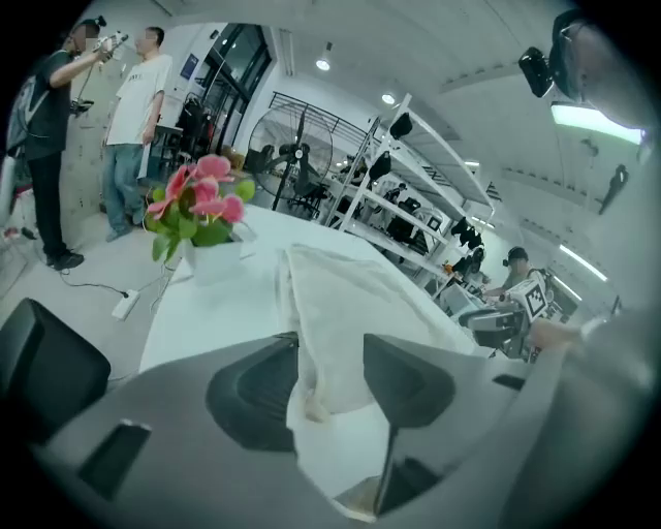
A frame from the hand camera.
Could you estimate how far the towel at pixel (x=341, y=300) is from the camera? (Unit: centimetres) Around 29.1 centimetres.
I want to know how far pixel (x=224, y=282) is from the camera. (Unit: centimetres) Close to 20.2 centimetres.
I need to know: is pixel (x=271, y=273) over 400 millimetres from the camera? no
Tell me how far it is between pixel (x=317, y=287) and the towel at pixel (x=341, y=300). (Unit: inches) It's about 2.0 inches.
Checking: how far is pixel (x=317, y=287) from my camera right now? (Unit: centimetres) 29.3 centimetres, roughly.
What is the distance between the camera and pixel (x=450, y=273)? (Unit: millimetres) Maybe 2096 millimetres.
